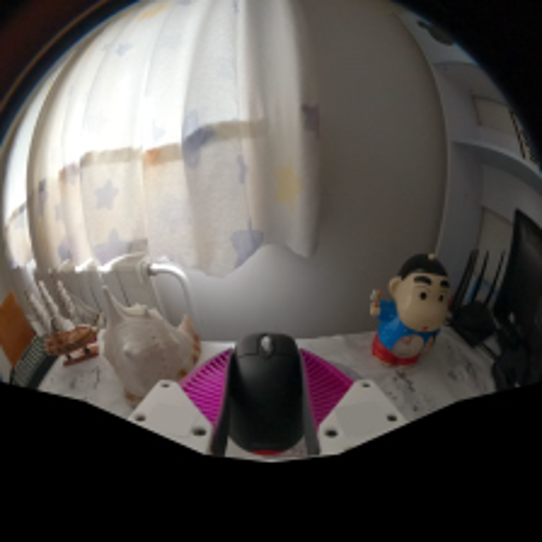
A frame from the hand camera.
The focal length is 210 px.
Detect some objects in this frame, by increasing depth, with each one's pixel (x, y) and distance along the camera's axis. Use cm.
white conch shell: [141, 347], 25.5 cm
cartoon boy figurine: [410, 323], 28.8 cm

